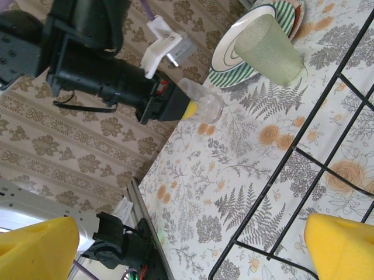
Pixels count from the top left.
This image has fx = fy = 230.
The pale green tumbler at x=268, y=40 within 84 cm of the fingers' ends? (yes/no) Yes.
